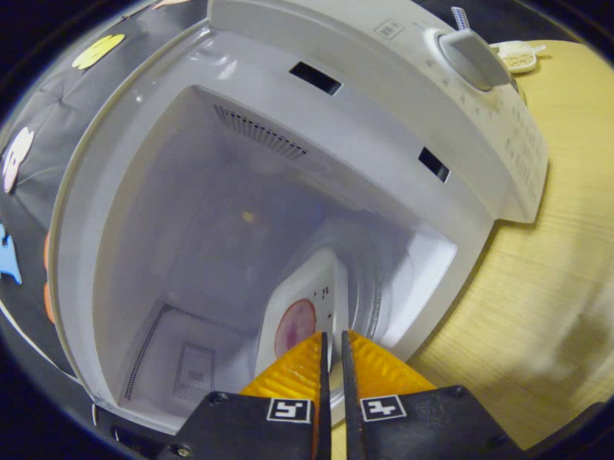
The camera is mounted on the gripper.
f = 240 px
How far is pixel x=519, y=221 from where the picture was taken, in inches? Estimated at 4.9 in.
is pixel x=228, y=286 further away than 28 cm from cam Yes
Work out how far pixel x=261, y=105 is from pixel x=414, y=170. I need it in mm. ~84 mm
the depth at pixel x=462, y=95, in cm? Around 7.6 cm.
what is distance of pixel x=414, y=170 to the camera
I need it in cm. Around 11.1 cm.
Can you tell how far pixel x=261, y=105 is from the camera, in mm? Around 87 mm.
